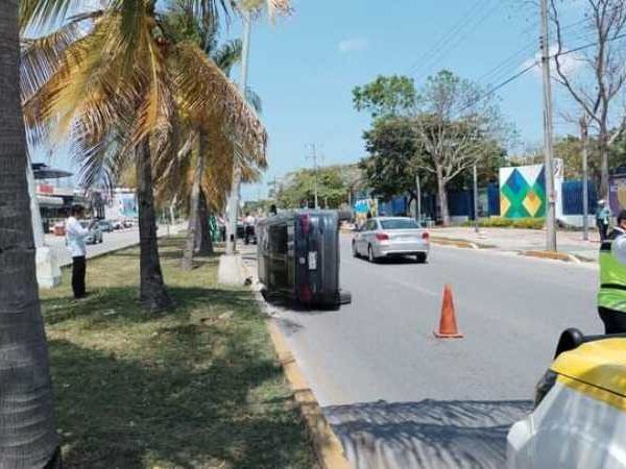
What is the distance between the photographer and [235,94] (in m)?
11.4

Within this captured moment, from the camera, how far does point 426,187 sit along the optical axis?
56978mm

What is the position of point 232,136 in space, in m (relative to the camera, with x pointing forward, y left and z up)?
(13.27, 1.51, 1.85)

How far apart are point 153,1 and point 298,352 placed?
240 inches

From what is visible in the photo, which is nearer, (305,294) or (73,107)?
(73,107)

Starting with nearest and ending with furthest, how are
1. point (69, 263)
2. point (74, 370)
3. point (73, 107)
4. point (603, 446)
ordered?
point (603, 446)
point (74, 370)
point (73, 107)
point (69, 263)

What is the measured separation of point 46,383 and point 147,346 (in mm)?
4404

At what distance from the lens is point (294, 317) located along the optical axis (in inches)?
458

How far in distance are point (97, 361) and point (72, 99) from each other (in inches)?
166

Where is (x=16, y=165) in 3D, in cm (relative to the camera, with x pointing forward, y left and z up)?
(390, 163, 38)

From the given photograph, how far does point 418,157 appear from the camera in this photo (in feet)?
176

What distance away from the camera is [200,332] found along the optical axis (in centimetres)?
924

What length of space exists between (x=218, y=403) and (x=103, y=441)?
3.92 ft

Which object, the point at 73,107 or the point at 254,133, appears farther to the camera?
the point at 254,133

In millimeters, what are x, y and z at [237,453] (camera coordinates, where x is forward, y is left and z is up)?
(4655, 497, -1443)

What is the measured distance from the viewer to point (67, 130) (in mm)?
10271

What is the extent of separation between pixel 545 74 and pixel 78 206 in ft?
51.9

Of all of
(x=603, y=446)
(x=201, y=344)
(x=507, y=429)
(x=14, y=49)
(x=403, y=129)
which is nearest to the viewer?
(x=603, y=446)

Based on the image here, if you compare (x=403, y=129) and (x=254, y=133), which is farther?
(x=403, y=129)

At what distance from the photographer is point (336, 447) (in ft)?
15.2

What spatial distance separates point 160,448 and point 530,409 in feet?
9.90

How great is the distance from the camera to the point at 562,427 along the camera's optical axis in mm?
2477

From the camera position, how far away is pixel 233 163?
1732 cm
